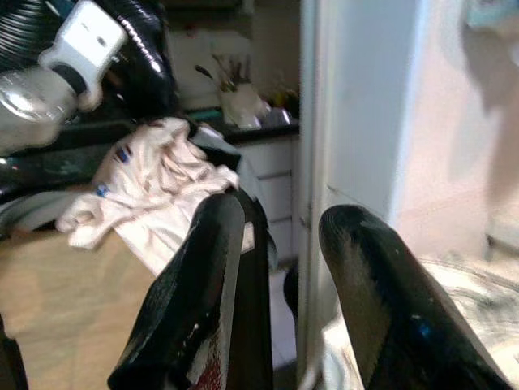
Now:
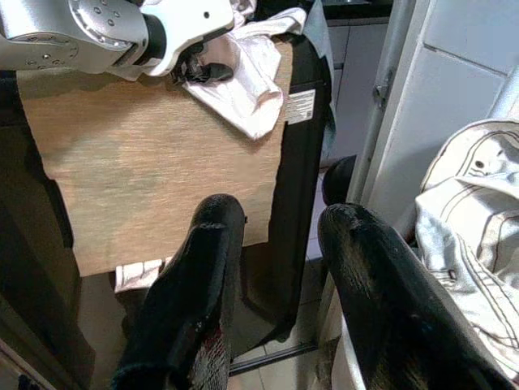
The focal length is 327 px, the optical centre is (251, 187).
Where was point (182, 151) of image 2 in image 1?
[138, 292]
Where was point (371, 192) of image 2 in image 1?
[316, 301]
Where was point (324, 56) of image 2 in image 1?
[256, 199]
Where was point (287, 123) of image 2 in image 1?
hidden
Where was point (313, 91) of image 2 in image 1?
[252, 227]
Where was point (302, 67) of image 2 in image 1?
hidden
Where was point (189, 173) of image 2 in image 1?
hidden
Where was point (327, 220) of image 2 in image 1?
on the gripper
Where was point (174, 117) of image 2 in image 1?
[129, 265]
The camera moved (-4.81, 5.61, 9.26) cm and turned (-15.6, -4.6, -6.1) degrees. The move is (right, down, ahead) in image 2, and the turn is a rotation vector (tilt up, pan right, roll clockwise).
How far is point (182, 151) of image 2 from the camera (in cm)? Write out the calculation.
Same point in image 1: (138, 292)
Lens distortion: small
Without the rotation = (138, 292) rotated by (15.6, 4.6, 6.1) degrees = (166, 188)
Parallax in y = 188 - 151 = 37 px
Pixels from centre = 188 - 187 = 1 px
Depth = (focal length * move down - pixels from centre * move ahead) / parallax = (327 * 5.61 - 1 * 9.26) / 37 = (1834.47 - 9.26) / 37 = 1825.21 / 37 = 49.3 cm
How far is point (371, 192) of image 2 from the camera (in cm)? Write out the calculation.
Same point in image 1: (316, 301)
Lens distortion: small
Without the rotation = (316, 301) rotated by (15.6, 4.6, 6.1) degrees = (332, 216)
Parallax in x = 332 - 371 = -39 px
Pixels from centre = 332 - 251 = 81 px
Depth = (focal length * move right - pixels from centre * move ahead) / parallax = (327 * (-4.81) - 81 * 9.26) / (-39) = (-1572.87 - 750.06) / (-39) = -2322.93 / (-39) = 59.6 cm
